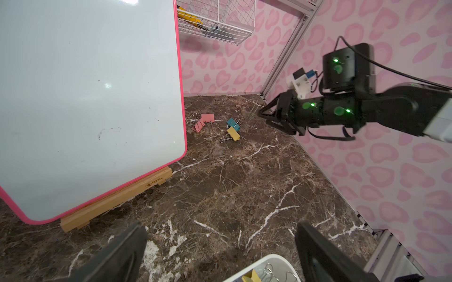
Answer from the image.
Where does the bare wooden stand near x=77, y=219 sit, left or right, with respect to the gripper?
Left.
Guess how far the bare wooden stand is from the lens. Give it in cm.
25.7 cm.
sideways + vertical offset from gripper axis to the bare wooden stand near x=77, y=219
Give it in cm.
Left by 23.3 cm; down by 13.6 cm.
